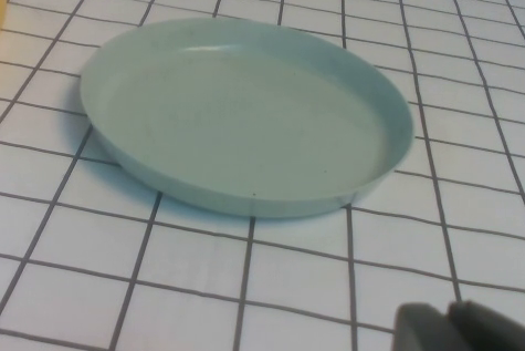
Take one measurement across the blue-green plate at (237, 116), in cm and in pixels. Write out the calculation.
Physical size ~ 18.7 cm
Opposite edges: (80, 90), (409, 146)
Size in pixels = sqrt((409 - 80)**2 + (146 - 90)**2) = 334 px
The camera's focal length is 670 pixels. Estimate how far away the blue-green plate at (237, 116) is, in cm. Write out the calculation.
Distance = focal length * physical size / size in pixels = 670 * 18.7 / 334 = 37.5 cm
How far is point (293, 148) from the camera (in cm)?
38.7
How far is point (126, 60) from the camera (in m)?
0.42
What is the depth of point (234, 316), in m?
0.29
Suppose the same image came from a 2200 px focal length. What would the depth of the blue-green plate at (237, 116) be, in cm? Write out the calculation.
Distance = focal length * physical size / size in pixels = 2200 * 18.7 / 334 = 123.2 cm
